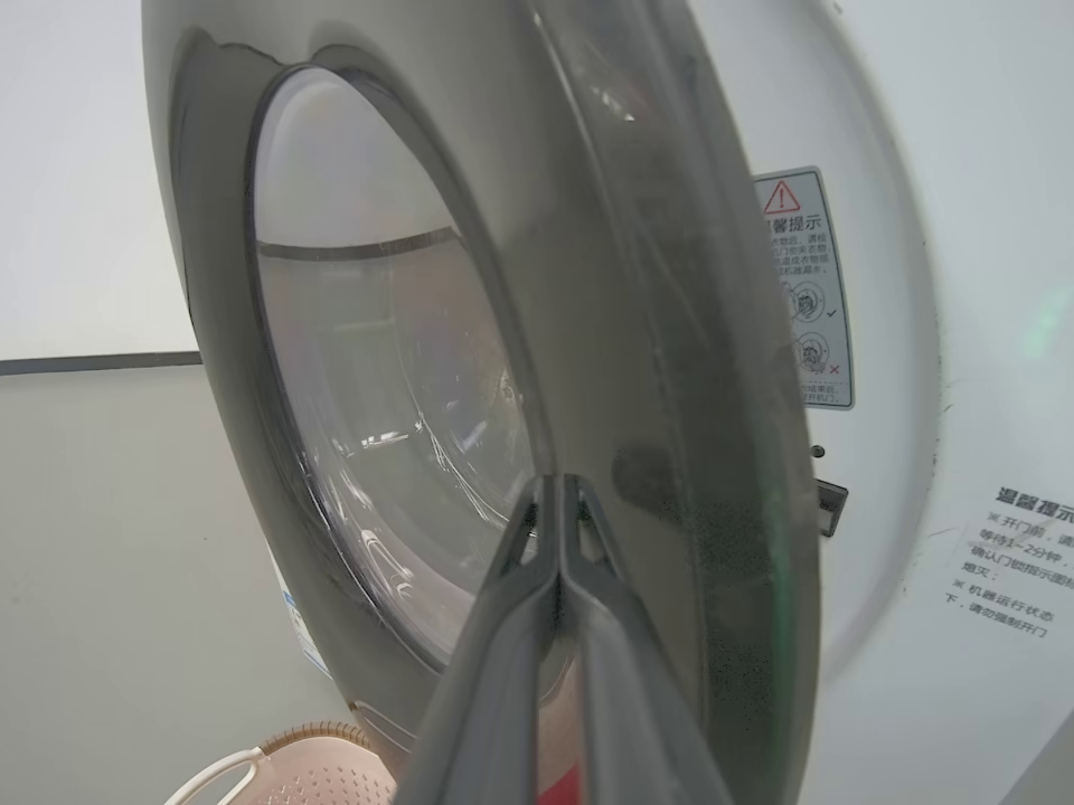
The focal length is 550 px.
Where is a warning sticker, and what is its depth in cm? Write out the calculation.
Position in the image: (790, 191)
Edges: (786, 172), (840, 408)
Size in pixels = √((840 - 786)² + (408 - 172)²) = 242 px
True size ≈ 8.0 cm
Depth = focal length × true size / size in pixels = 550 × 8.0 / 242 = 18.2 cm
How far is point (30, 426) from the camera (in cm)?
115.0
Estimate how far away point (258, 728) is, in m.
0.591
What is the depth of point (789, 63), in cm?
15.4
